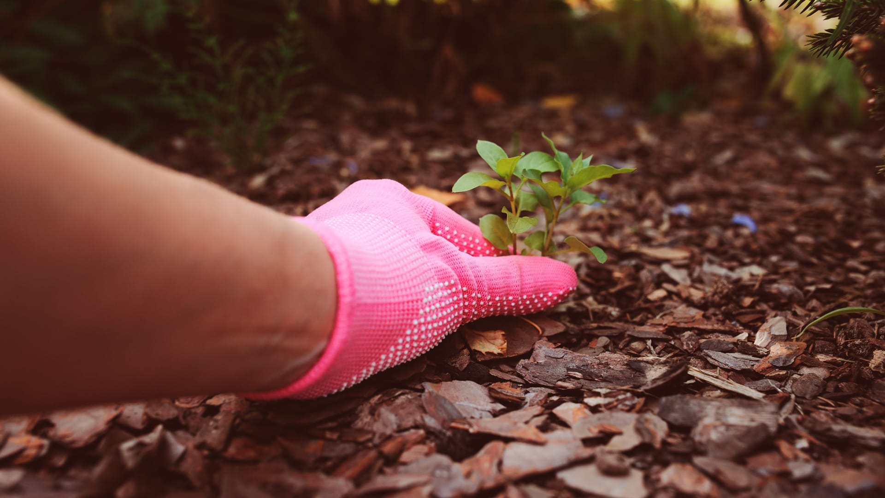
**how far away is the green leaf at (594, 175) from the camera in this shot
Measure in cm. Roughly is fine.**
approximately 38 cm

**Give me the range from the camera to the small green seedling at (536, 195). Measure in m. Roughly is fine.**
approximately 0.40 m

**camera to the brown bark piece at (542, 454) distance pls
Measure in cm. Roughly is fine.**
approximately 32 cm

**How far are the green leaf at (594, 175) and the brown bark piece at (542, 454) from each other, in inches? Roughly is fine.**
approximately 6 in

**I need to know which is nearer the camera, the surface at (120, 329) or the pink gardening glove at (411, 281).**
the surface at (120, 329)

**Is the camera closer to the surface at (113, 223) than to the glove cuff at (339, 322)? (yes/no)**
yes

